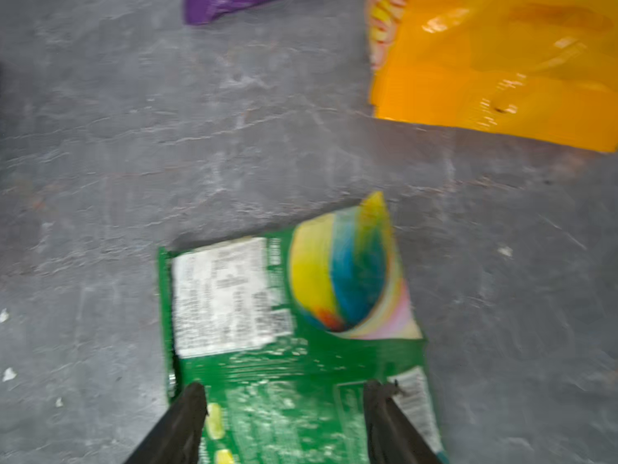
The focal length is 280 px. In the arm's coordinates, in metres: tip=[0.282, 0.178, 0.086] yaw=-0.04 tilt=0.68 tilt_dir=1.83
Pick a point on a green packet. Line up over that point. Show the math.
Green packet: at (288, 321)
Spot straight below the gripper: (298, 366)
Error right in the picture ≈ -0.004 m
Error up in the picture ≈ 0.020 m
Picture right, in the arm's axes = (cos(yaw), sin(yaw)) = (cos(-0.04), sin(-0.04)) = (0.999, -0.040)
Picture up, in the arm's axes = (-sin(yaw), cos(yaw)) = (0.040, 0.999)
Move = error right · picture right + error up · picture up = -0.004 · (0.999, -0.040) + 0.020 · (0.040, 0.999) = (-0.003, 0.020) m
Target = tip + move = (0.282, 0.178) + (-0.003, 0.020) = (0.279, 0.198) m
Distance to move = √((-0.003)² + 0.020²) = 0.02022 m
Lined up to begin with (within 0.02 m)? 0.02022 ≥ 0.02, so no
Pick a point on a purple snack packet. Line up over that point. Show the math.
Purple snack packet: at (197, 16)
Spot straight below the gripper: (298, 366)
Error right in the picture ≈ -0.075 m
Error up in the picture ≈ 0.219 m
Picture right, in the arm's axes = (cos(yaw), sin(yaw)) = (cos(-0.04), sin(-0.04)) = (0.999, -0.040)
Picture up, in the arm's axes = (-sin(yaw), cos(yaw)) = (0.040, 0.999)
Move = error right · picture right + error up · picture up = -0.075 · (0.999, -0.040) + 0.219 · (0.040, 0.999) = (-0.066, 0.222) m
Target = tip + move = (0.282, 0.178) + (-0.066, 0.222) = (0.216, 0.400) m
Distance to move = √((-0.066)² + 0.222²) = 0.232 m
Lined up to begin with (within 0.02 m)? 0.232 ≥ 0.02, so no
